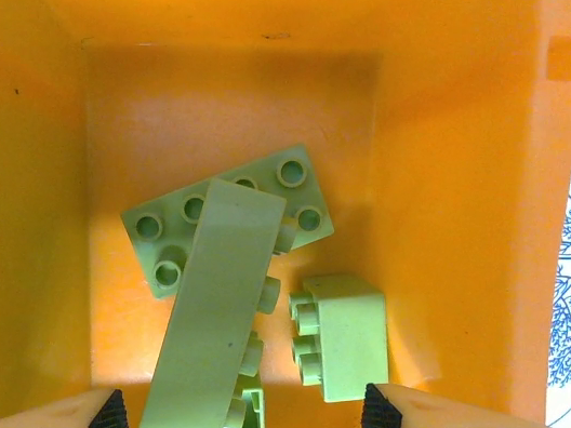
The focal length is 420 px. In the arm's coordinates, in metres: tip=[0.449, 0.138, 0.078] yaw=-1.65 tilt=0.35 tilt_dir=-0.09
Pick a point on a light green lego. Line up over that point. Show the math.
Light green lego: pixel (339, 312)
Spot straight below the gripper: (245, 394)
Offset right in the picture ≈ 0.028 m
Offset up in the picture ≈ 0.013 m
Picture right, in the arm's axes = (cos(yaw), sin(yaw)) = (cos(-1.65), sin(-1.65)) = (-0.079, -0.997)
Picture up, in the arm's axes = (-sin(yaw), cos(yaw)) = (0.997, -0.079)
Move = offset right × picture right + offset up × picture up = 0.028 × (-0.079, -0.997) + 0.013 × (0.997, -0.079) = (0.011, -0.029) m
Target = tip + move = (0.449, 0.138) + (0.011, -0.029) = (0.460, 0.109) m
Length of the move = √(0.011² + (-0.029)²) = 0.031 m
Lined up to begin with (within 0.02 m)? 0.031 ≥ 0.02, so no
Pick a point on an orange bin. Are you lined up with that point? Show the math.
Orange bin: pixel (55, 107)
Spot straight below the gripper: (245, 394)
Offset right in the picture ≈ -0.051 m
Offset up in the picture ≈ 0.073 m
Picture right, in the arm's axes = (cos(yaw), sin(yaw)) = (cos(-1.65), sin(-1.65)) = (-0.079, -0.997)
Picture up, in the arm's axes = (-sin(yaw), cos(yaw)) = (0.997, -0.079)
Move = offset right × picture right + offset up × picture up = -0.051 × (-0.079, -0.997) + 0.073 × (0.997, -0.079) = (0.077, 0.045) m
Target = tip + move = (0.449, 0.138) + (0.077, 0.045) = (0.526, 0.183) m
Length of the move = √(0.077² + 0.045²) = 0.089 m
Lined up (within 0.02 m)? 0.089 ≥ 0.02, so no
